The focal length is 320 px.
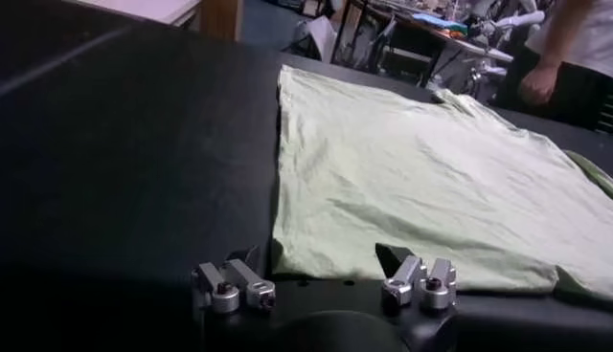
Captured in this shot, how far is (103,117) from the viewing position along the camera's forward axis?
0.33 meters

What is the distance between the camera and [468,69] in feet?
5.39

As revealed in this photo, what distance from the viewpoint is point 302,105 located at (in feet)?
1.52

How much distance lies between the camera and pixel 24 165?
250 millimetres

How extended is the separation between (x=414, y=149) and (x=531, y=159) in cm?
24.1

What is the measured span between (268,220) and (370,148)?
0.19 m

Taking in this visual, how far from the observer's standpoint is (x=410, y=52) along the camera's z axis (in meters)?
3.81

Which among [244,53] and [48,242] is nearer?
[48,242]

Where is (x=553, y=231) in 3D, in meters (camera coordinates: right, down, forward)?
(0.287, 0.063, 0.364)

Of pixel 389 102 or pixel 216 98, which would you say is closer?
pixel 216 98

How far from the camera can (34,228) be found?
21.0 centimetres

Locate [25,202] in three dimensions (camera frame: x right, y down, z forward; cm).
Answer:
(-20.2, 1.8, 22.4)

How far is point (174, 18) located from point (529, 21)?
2.57 meters

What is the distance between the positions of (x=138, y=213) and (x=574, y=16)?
44.82 inches

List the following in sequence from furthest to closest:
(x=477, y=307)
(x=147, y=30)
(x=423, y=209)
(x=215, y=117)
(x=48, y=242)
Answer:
(x=147, y=30)
(x=215, y=117)
(x=423, y=209)
(x=477, y=307)
(x=48, y=242)

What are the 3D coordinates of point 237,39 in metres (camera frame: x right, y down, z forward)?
(-0.239, -0.466, 1.063)

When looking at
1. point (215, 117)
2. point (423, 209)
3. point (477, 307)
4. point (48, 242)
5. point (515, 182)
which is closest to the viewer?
point (48, 242)

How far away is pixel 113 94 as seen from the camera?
370mm

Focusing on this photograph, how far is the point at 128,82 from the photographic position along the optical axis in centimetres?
40.1

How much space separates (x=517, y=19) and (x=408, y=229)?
2.80m

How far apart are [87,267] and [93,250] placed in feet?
0.04

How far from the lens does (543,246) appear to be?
1.093ft

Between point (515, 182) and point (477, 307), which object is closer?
point (477, 307)
